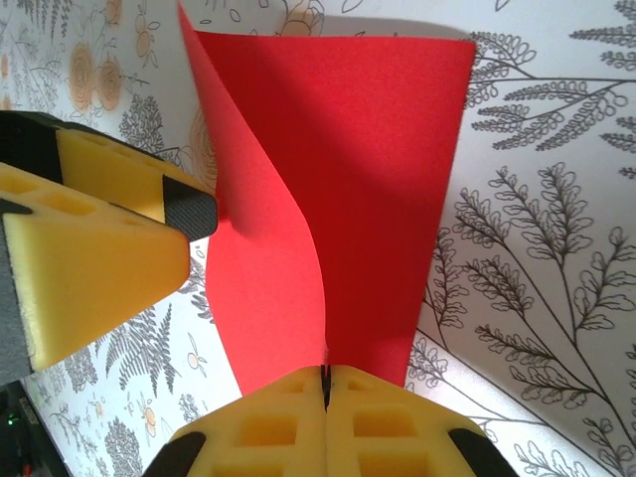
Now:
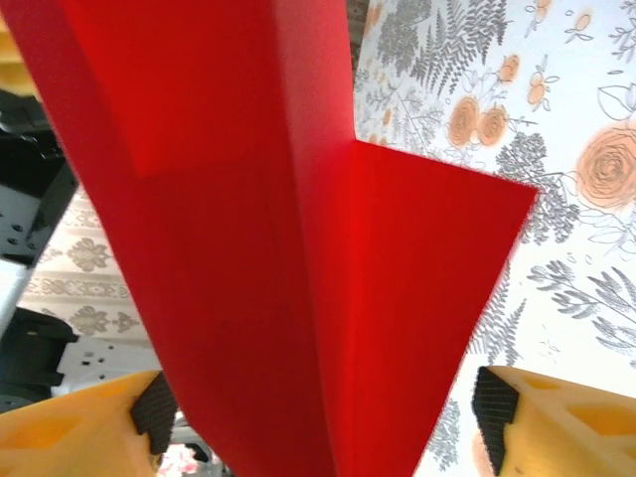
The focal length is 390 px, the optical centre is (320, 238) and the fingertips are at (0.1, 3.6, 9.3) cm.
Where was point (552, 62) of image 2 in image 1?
[151, 1]
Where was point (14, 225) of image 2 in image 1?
out of view
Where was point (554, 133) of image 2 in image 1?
[164, 97]
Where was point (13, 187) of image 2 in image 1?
out of view
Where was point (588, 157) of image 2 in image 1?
[197, 129]
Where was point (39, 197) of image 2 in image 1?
out of view
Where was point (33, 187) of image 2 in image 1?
out of view
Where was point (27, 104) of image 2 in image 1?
out of view
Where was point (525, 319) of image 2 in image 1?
[173, 328]
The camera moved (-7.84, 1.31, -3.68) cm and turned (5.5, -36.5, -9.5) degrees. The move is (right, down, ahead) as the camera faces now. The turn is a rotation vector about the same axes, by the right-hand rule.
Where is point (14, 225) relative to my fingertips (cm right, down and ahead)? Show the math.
Match in image 1: out of view, so can't triangulate
Depth ≈ 22.8 cm
Right of the camera ≈ -18.2 cm
Down from the camera ≈ -0.8 cm
From the fingertips = (right, down, depth) - fingertips = (-18.2, -0.8, 22.8) - (0.1, 3.6, 9.3) = (-18.3, -4.4, 13.5) cm
Would the fingertips close on that exact spot? no
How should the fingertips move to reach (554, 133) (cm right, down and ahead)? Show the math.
Match in image 1: (164, 97)
Lens distortion: small
Without the rotation = (164, 97) rotated by (-5.5, 36.5, 9.5) degrees = (443, 140)
Shift in x = 443 - 554 = -111 px
Pixels from centre = 443 - 320 = 123 px
Depth = (focal length * move right - pixels from centre * move ahead) / shift = (390 * (-7.84) - 123 * (-3.68)) / (-111) = (-3057.6 - (-452.64)) / (-111) = -2604.96 / (-111) = 23.5 cm
Right of the camera ≈ 14.3 cm
Down from the camera ≈ -6.4 cm
From the fingertips = (right, down, depth) - fingertips = (14.3, -6.4, 23.5) - (0.1, 3.6, 9.3) = (14.2, -10.0, 14.2) cm
Would the fingertips close on that exact spot? no
